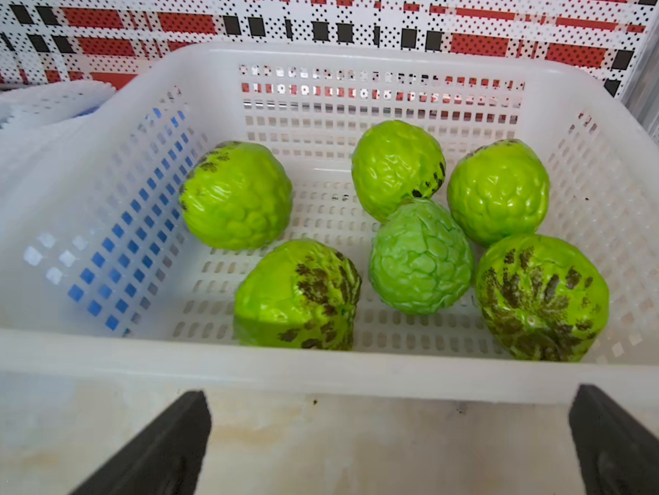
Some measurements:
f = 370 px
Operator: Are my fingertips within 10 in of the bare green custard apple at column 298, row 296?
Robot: Yes
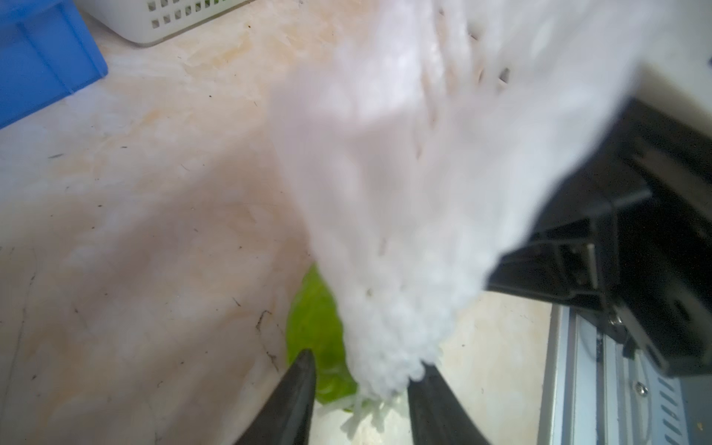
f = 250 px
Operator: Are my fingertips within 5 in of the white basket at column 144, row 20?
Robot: No
